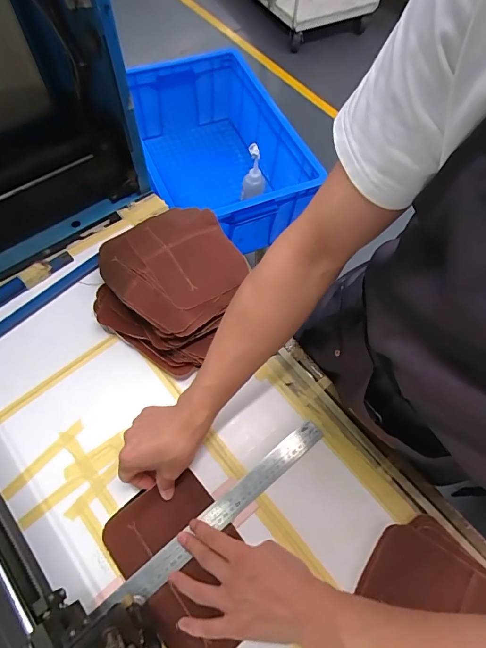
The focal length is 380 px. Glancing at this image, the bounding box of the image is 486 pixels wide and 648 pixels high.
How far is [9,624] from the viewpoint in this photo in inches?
11.53

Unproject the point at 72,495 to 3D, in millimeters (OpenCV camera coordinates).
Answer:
(-213, 216, 474)

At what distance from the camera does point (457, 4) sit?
0.655 feet

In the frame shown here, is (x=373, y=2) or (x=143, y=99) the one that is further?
(x=373, y=2)

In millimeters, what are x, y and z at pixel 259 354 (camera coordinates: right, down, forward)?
(18, 33, 407)

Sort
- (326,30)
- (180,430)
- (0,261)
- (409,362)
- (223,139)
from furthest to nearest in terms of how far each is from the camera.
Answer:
(326,30), (223,139), (0,261), (180,430), (409,362)

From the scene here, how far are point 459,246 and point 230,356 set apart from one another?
9.33 inches

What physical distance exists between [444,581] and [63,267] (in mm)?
679

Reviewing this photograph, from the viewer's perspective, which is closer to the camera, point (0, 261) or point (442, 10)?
point (442, 10)

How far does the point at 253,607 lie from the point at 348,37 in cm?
265.4

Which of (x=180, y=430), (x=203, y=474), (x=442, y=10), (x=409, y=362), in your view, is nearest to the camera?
(x=442, y=10)

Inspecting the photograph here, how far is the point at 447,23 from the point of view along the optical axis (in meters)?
0.207

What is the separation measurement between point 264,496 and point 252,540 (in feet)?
0.169

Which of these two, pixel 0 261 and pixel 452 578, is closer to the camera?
pixel 452 578

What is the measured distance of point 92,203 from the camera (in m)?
0.659

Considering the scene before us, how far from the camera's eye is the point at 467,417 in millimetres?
307

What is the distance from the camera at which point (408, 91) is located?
0.801ft

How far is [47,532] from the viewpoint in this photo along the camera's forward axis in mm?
456

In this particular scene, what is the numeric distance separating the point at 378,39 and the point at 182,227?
247.8 centimetres

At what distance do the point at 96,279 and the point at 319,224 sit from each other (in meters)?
0.402

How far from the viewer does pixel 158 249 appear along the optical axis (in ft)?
1.743

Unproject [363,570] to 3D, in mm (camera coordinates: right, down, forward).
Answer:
(143, 293, 449)

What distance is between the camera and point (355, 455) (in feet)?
1.697
